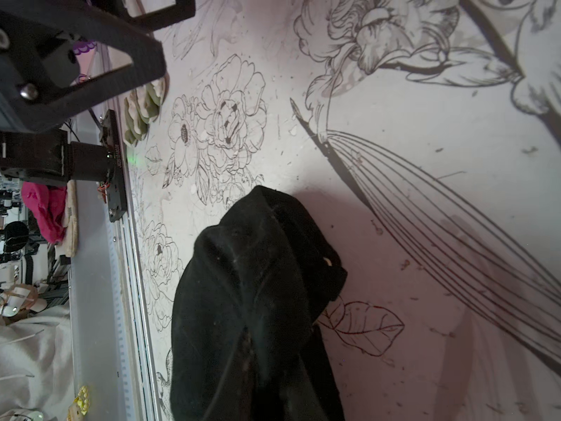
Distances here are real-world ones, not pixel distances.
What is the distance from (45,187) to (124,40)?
76.9cm

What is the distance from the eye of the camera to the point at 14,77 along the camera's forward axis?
0.09 meters

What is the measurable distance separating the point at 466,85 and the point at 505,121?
2.3cm

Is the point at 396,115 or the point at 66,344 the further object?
the point at 66,344

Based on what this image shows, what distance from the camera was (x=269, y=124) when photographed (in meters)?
0.19

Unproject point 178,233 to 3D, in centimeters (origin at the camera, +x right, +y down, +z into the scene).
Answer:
(-12.7, 2.7, 28.6)

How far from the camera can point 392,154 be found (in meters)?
0.14

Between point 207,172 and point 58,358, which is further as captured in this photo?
point 58,358

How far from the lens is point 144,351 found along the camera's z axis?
1.150ft

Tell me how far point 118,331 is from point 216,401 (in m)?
0.48

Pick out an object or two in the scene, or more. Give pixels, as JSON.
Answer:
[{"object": "black fabric", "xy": [253, 284]}]

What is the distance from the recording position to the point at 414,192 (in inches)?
5.16

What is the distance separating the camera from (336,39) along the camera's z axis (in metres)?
0.16

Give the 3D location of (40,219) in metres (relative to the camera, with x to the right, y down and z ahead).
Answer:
(-0.656, 0.023, 0.598)

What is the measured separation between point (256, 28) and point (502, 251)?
22.1 centimetres

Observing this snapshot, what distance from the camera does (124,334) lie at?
39.3cm

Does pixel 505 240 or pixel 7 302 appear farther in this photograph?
pixel 7 302

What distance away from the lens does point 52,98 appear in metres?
0.11
